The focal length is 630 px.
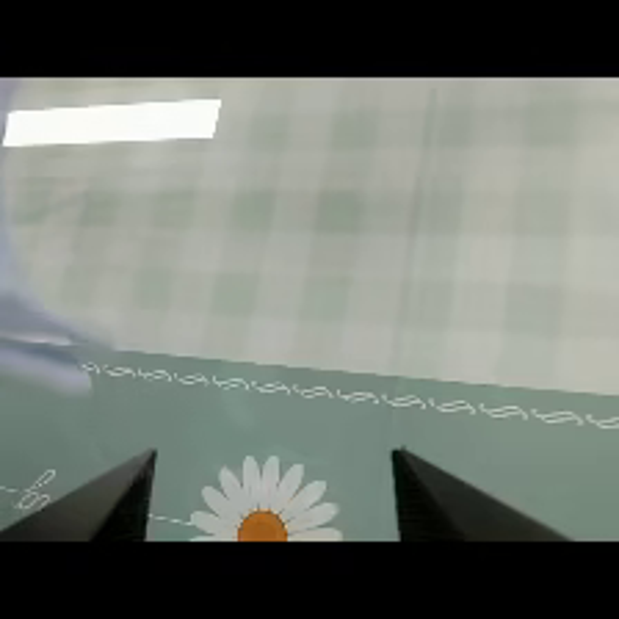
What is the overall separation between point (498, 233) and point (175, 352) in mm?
280

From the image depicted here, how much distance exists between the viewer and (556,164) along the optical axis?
0.494m

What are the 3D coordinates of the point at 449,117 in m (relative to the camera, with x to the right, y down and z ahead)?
(0.152, -0.191, 0.534)

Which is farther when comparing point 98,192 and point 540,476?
point 98,192

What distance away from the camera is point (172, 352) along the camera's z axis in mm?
548

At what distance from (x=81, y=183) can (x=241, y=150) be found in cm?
17.1

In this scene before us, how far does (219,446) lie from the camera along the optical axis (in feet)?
1.650

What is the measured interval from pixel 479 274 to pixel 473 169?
9.3 centimetres

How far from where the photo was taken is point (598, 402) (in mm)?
429

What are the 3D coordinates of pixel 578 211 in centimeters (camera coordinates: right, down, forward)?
(23.3, -10.0, 47.7)

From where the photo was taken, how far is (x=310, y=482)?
47.1cm

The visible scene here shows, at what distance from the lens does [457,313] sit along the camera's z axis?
0.481 m

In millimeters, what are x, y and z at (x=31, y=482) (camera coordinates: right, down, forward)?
(-205, 120, 550)

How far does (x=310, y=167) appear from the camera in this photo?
0.560 m

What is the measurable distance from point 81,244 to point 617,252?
0.461m

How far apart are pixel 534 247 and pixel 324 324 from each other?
16.9 centimetres

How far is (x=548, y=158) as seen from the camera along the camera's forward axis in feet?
1.632

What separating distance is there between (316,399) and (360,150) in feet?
0.734

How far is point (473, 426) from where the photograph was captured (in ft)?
1.472
